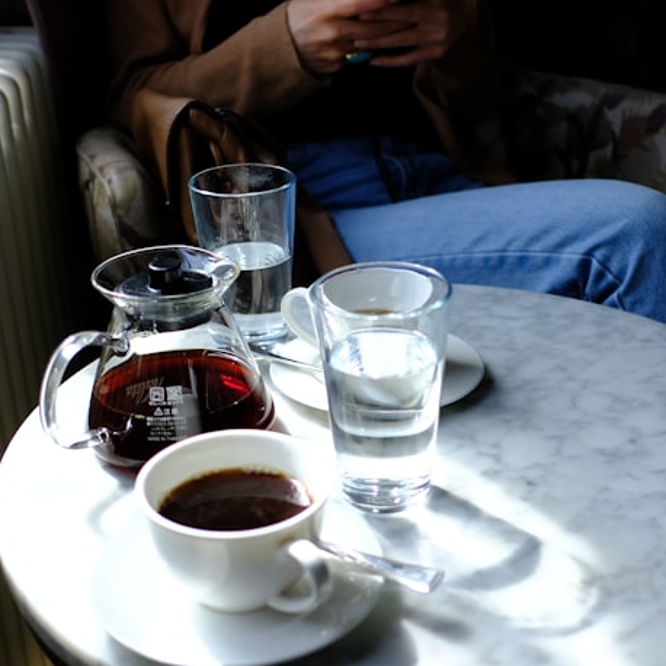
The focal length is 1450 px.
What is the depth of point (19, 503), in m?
0.83
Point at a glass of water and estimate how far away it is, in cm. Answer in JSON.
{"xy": [381, 375], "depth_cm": 78.0}
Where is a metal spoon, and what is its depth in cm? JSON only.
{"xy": [388, 567], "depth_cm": 71.6}
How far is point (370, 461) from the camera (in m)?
0.80
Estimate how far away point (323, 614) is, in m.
0.72
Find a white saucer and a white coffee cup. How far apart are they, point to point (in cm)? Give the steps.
White saucer: pixel (213, 630), depth ≈ 71.0 cm
White coffee cup: pixel (243, 550), depth ≈ 68.7 cm
Offset in the image plane ≈ 4.5 cm
Depth offset = 71.0 − 68.7 = 2.3 cm
Total distance = √(offset in the image plane² + depth offset²) = √(4.5² + 2.3²) = 5.1 cm
